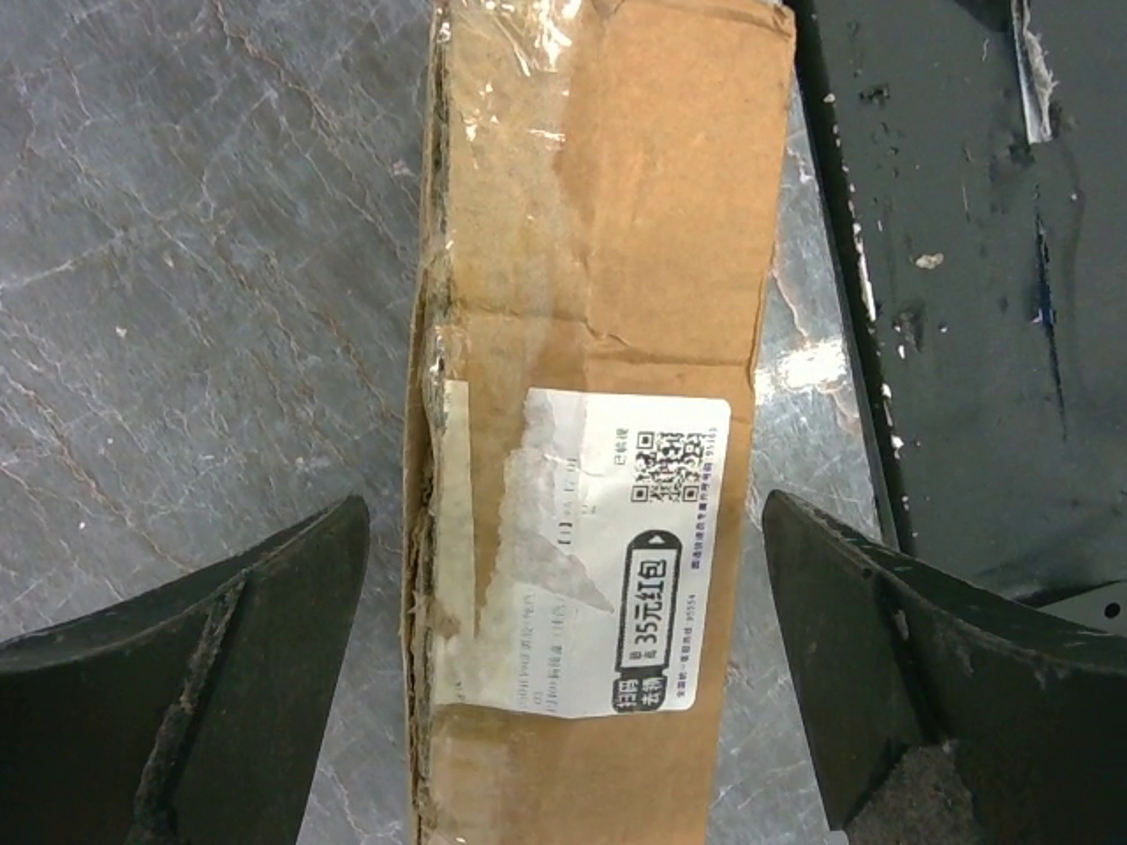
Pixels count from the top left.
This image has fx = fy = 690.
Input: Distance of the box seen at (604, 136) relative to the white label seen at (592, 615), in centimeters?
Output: 10.2cm
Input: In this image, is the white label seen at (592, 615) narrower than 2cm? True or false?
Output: false
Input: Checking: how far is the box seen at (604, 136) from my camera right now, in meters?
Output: 0.137m
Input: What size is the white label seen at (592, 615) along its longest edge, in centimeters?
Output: 7.5cm
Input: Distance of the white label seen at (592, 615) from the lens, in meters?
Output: 0.155m
